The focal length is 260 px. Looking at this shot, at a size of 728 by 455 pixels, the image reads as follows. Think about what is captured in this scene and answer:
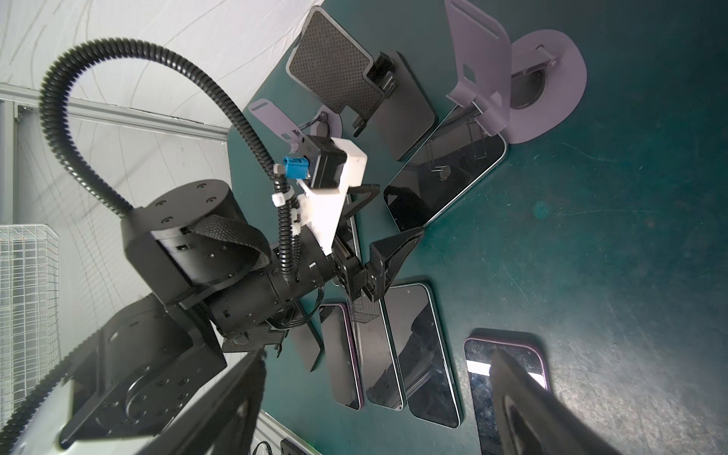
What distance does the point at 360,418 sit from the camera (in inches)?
15.09

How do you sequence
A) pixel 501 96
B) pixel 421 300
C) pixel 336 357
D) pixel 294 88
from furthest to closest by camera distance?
1. pixel 294 88
2. pixel 336 357
3. pixel 421 300
4. pixel 501 96

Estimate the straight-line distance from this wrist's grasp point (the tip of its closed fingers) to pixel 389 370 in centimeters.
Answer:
27.3

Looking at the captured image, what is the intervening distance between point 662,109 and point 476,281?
0.18 metres

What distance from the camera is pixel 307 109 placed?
466 mm

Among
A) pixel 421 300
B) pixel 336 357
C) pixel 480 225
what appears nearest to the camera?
pixel 480 225

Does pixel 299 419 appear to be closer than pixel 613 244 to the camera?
No

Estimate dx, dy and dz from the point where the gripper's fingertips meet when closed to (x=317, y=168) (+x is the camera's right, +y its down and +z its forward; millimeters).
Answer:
(-42, -85, 93)

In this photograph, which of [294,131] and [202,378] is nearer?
[202,378]

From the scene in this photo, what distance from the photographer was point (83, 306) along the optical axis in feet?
1.75

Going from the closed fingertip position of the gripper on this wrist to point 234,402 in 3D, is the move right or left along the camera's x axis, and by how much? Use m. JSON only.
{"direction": "left", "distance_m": 0.042}

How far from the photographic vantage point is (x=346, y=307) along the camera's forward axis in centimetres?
39.7

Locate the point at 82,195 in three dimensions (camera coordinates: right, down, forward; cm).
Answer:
(-65.1, -4.9, 56.1)

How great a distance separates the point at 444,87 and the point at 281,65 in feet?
1.32

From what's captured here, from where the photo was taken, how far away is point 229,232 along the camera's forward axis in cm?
17.8

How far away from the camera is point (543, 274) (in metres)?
0.22

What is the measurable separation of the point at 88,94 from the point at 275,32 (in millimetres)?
454

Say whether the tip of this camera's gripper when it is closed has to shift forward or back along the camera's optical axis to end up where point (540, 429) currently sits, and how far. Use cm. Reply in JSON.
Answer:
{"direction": "back", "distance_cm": 3.3}

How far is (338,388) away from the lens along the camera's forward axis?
0.42 m

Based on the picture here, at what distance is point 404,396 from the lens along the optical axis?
1.047 ft

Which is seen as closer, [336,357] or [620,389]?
[620,389]

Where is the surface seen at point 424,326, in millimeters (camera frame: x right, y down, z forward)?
(55, 115, 292)

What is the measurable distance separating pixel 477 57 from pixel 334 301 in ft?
1.20

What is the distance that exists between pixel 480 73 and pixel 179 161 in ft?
2.64

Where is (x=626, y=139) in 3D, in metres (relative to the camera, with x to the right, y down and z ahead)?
(0.178, -0.053, 0.182)

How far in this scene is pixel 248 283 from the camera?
0.709 feet

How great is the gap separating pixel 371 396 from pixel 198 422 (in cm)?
35.0
